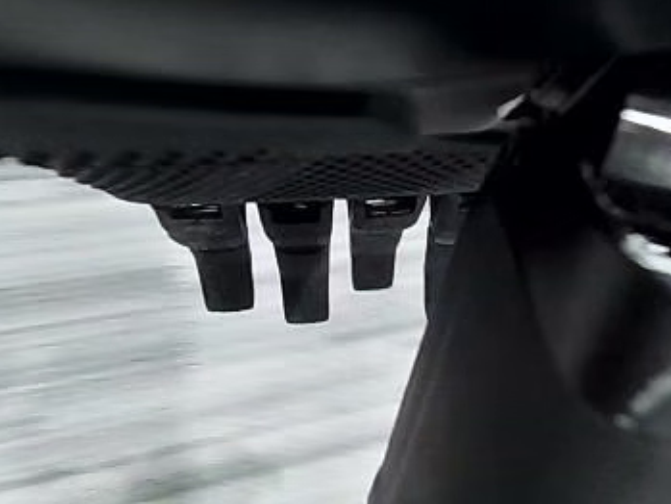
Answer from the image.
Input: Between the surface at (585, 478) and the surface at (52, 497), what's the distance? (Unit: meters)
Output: about 0.570 m
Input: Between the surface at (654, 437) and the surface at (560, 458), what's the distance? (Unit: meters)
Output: about 0.011 m
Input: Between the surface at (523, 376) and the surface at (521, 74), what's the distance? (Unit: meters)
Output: about 0.034 m
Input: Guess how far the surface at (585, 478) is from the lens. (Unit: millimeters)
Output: about 66 mm
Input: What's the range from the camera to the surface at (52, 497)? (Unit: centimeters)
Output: about 52.8 cm
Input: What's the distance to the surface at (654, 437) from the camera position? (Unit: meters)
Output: about 0.060 m
